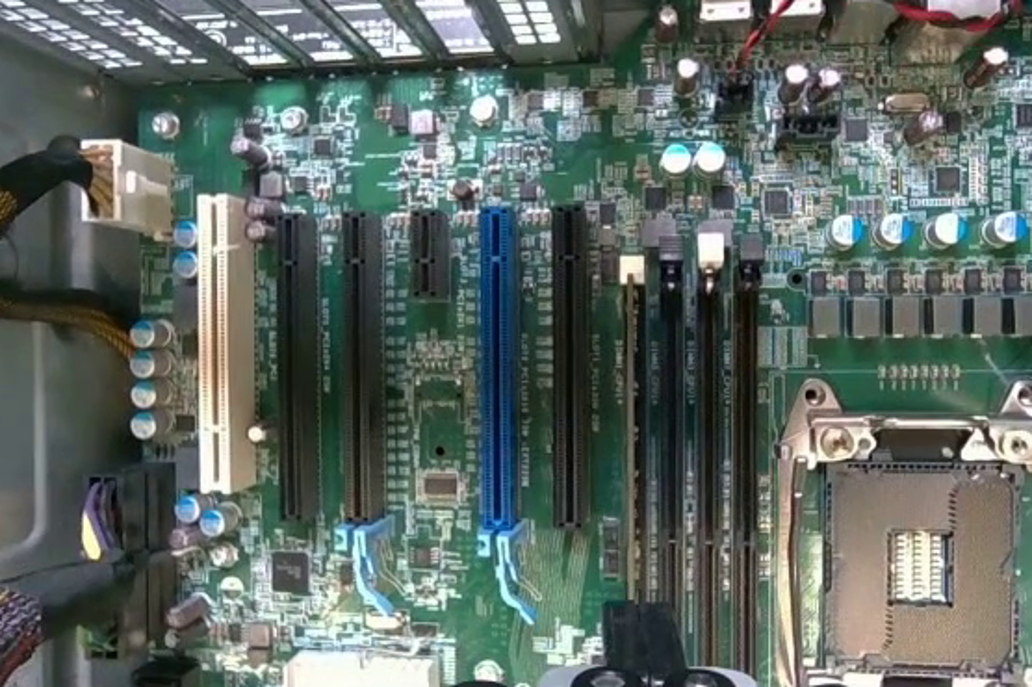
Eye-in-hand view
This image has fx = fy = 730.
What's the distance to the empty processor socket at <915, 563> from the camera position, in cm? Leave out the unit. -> 20.0
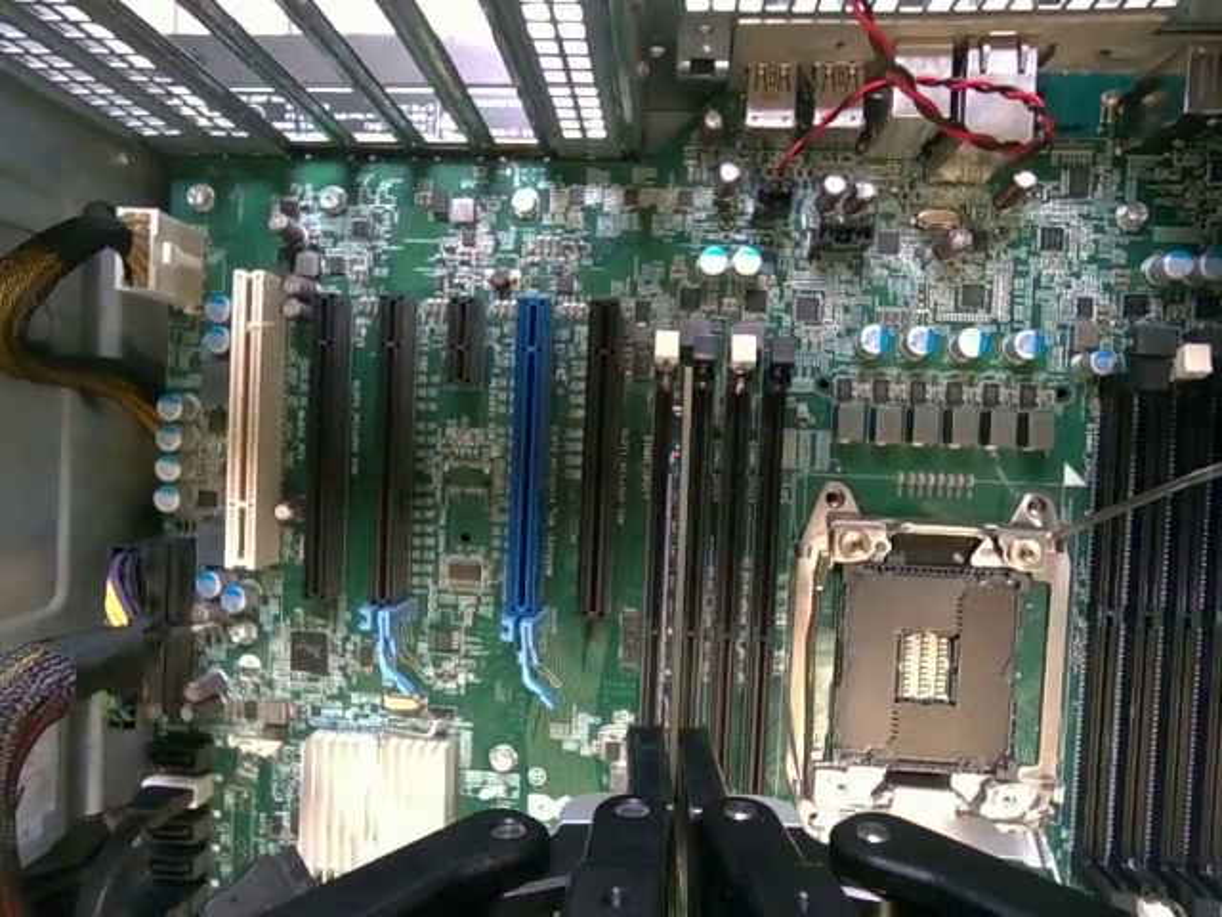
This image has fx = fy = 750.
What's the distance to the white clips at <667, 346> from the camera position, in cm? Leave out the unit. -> 20.2
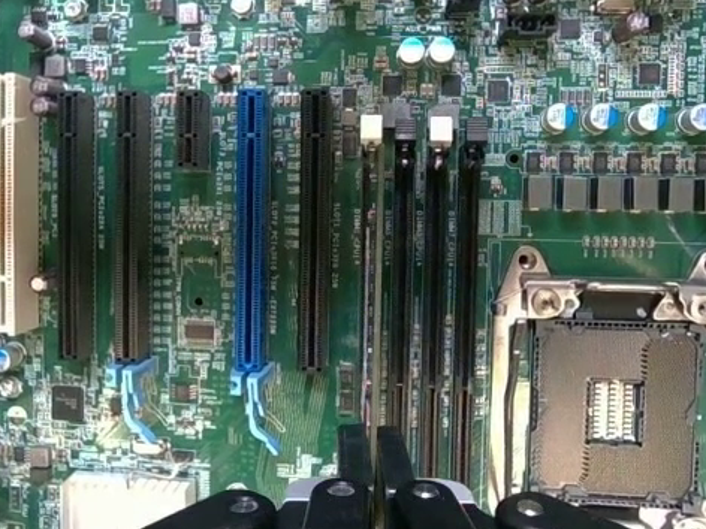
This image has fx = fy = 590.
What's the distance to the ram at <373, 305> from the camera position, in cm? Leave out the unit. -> 19.1
